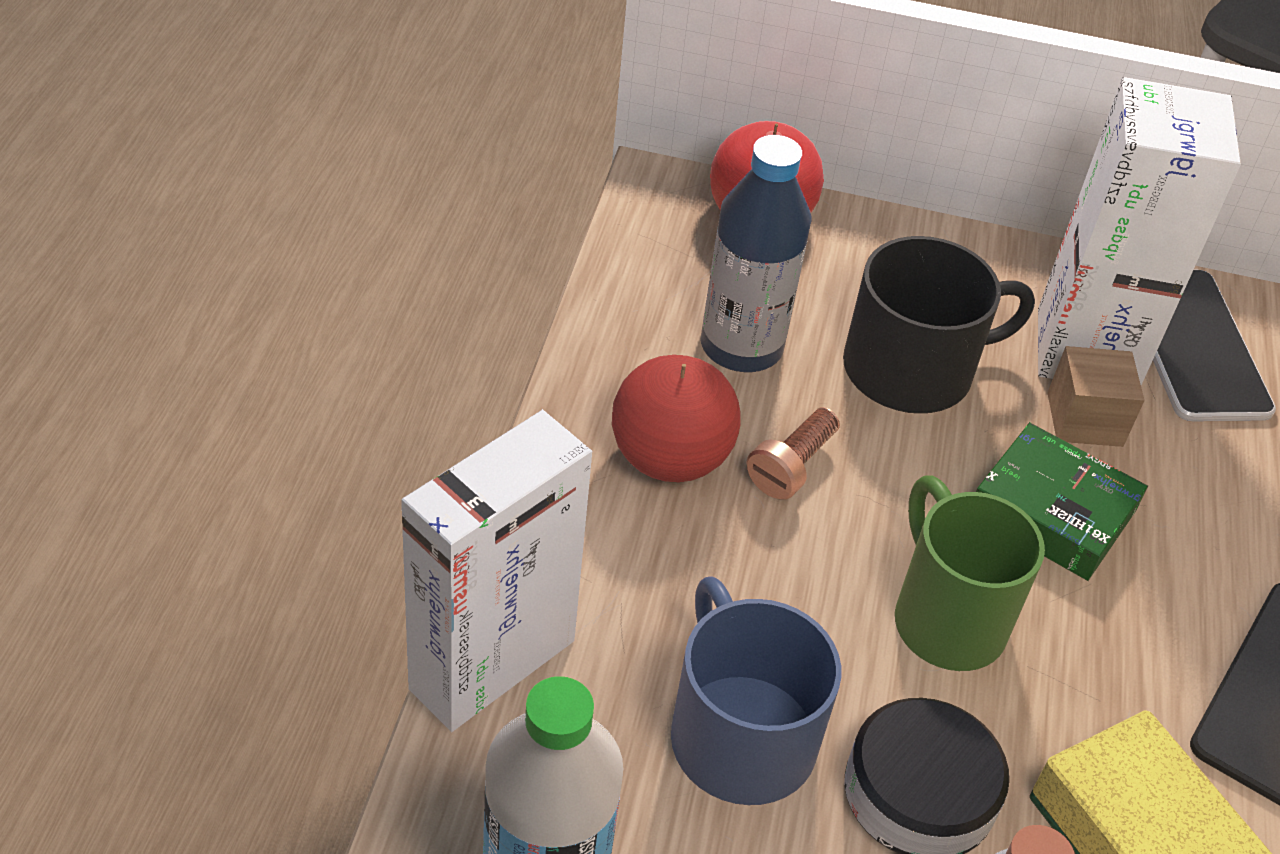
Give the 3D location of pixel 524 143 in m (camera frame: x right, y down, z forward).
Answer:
(-0.168, -0.413, 2.365)

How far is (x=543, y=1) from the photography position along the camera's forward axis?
8.583ft

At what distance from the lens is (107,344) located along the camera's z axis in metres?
2.02

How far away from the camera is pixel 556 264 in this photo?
7.199 feet

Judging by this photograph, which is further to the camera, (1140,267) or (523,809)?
(1140,267)

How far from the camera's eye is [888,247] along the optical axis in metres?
1.09

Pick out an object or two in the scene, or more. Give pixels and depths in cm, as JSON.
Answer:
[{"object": "mug", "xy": [930, 295], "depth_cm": 113.1}, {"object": "bolt", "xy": [790, 456], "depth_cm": 101.0}]

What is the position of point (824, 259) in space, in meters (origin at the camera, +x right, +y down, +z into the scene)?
(0.136, -0.123, 1.194)

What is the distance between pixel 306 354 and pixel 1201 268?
1175 mm

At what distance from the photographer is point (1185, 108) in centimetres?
101.0

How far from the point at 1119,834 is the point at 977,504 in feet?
0.66

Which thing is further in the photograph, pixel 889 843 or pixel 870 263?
pixel 870 263

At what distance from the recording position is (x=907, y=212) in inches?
48.78

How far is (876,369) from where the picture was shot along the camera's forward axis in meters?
1.08

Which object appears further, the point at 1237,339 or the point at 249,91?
the point at 249,91

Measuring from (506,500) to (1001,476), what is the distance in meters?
0.38

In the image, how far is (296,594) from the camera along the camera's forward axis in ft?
5.88

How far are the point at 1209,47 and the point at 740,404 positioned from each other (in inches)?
43.25
